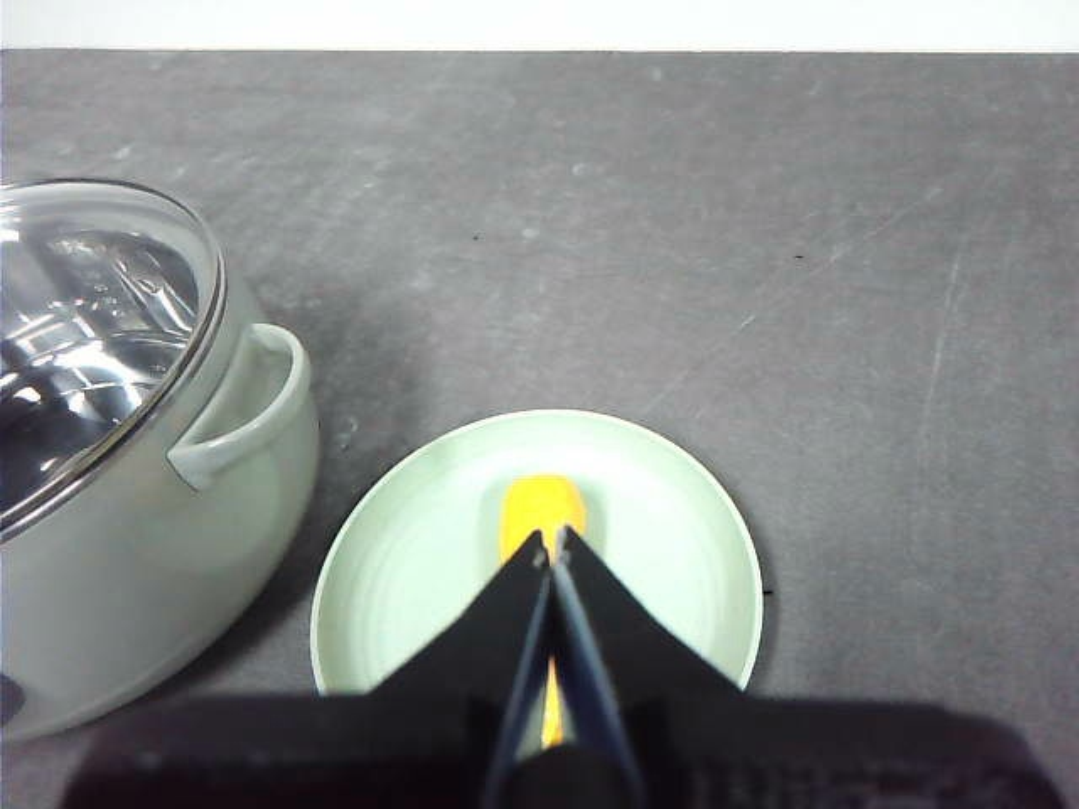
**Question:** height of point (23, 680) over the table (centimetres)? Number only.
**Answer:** 7.0

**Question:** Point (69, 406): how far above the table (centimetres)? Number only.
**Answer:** 3.2

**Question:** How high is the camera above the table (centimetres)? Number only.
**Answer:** 33.1

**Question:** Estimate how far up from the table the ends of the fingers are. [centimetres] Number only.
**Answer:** 21.4

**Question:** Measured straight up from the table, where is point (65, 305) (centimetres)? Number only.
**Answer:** 8.3

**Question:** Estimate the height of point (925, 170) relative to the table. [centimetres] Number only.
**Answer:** 0.0

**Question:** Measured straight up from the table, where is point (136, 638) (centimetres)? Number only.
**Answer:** 6.2

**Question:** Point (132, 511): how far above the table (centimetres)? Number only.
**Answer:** 11.2

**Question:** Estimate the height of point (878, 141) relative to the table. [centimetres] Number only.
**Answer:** 0.0

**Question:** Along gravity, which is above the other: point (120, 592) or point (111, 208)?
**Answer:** point (111, 208)

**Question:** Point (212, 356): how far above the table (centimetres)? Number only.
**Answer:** 12.8

